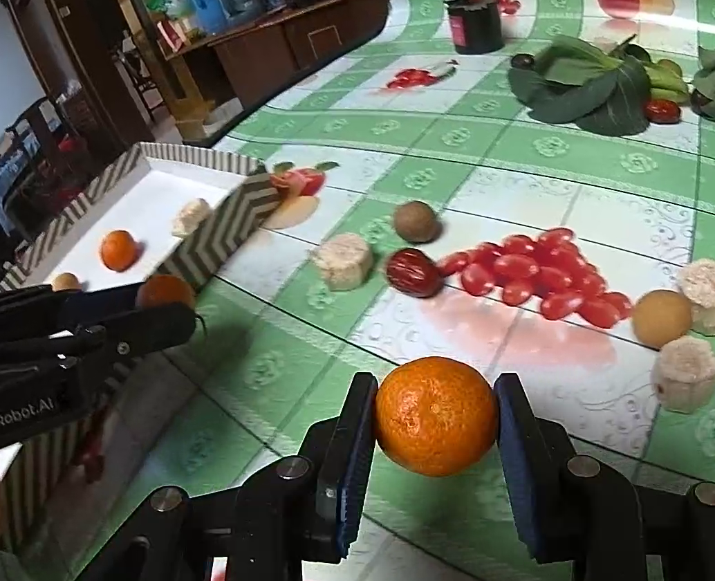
In this image, the depth of the spot at [656, 220] is roughly 0.175 meters.
In the comparison between the spot at [334, 44] and the spot at [598, 207], the closer to the camera is the spot at [598, 207].
Depth comparison of the spot at [203, 61] and the spot at [454, 128]: the farther is the spot at [203, 61].
The distance between the camera and the spot at [131, 470] comes out to 0.186 meters.
The estimated depth of the spot at [491, 1] from the camera is 0.356 meters.
